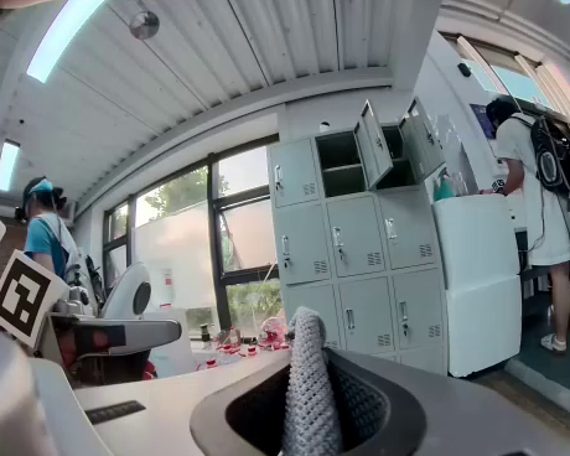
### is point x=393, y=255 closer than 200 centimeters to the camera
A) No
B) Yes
B

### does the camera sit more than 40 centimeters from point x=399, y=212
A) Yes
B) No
A

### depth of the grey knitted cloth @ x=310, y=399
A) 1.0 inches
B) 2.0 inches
B

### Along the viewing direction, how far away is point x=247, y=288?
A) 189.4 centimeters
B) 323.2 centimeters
A

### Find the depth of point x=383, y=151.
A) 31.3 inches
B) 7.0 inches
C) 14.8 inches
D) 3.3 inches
A

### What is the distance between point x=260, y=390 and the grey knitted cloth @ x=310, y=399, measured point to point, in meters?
0.020 meters

